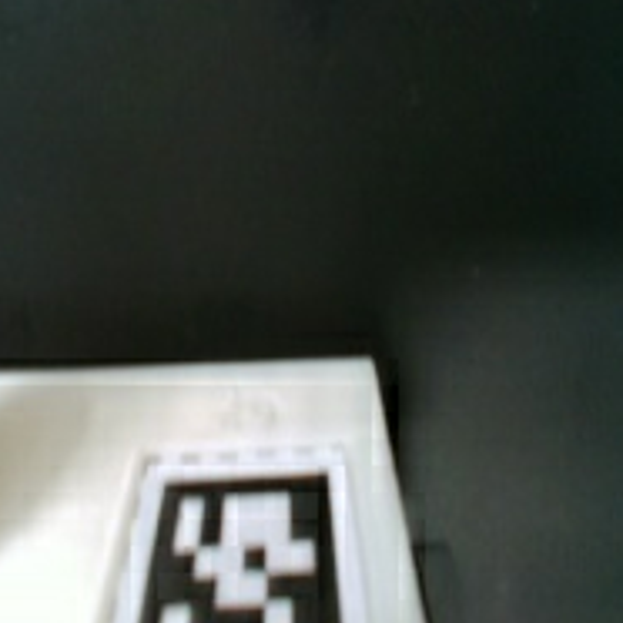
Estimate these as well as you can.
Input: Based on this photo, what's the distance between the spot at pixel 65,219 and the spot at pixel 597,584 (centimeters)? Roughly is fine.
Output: 10 centimeters
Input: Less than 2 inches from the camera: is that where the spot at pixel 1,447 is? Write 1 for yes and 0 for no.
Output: 0
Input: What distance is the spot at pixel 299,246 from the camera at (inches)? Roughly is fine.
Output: 3 inches
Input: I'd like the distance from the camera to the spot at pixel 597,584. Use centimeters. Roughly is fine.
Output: 10 centimeters
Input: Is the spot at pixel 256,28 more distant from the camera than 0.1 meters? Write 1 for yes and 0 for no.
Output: 0
